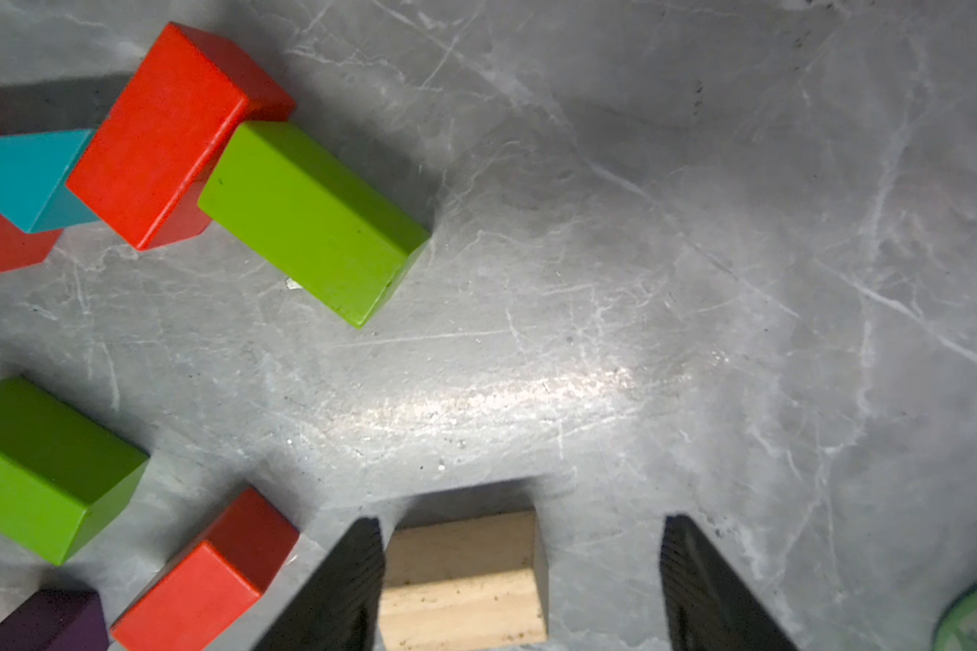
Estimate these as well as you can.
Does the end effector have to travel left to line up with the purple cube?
Yes.
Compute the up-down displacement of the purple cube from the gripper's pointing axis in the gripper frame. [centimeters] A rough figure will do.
13 down
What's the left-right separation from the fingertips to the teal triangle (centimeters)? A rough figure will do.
15 left
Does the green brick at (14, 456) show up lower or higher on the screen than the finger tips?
Higher.
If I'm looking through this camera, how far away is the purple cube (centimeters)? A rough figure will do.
20
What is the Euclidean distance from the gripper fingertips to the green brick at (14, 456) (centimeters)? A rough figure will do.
19
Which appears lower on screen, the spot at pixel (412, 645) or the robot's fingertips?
The spot at pixel (412, 645).
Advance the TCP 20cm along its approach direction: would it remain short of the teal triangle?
No.
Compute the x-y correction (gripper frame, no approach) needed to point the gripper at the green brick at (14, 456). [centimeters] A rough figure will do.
17 left, 5 down
